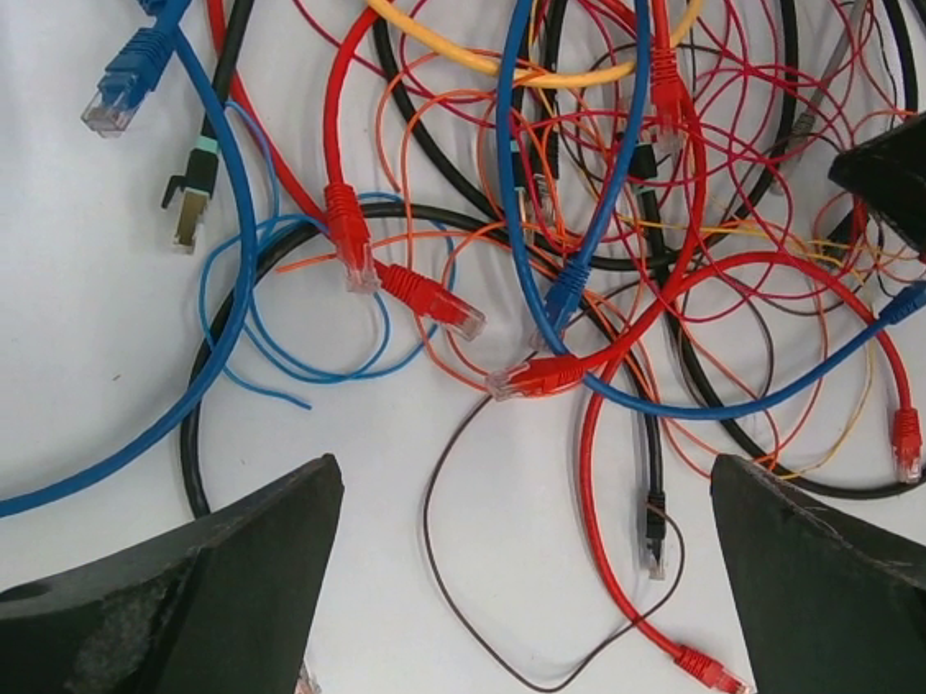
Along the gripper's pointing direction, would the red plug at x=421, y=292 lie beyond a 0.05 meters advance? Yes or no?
yes

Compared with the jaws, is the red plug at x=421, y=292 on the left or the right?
left

